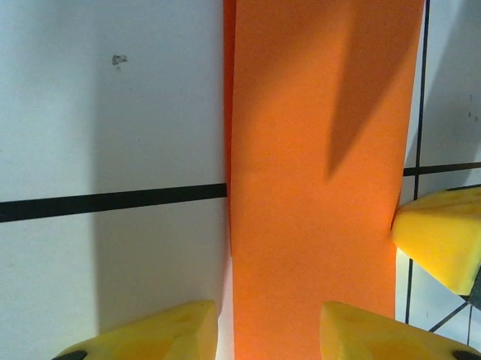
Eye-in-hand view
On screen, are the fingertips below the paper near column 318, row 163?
yes

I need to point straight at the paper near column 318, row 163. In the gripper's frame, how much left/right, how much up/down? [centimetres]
right by 1.7 centimetres, up by 3.3 centimetres

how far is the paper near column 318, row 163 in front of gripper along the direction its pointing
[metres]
about 0.038 metres

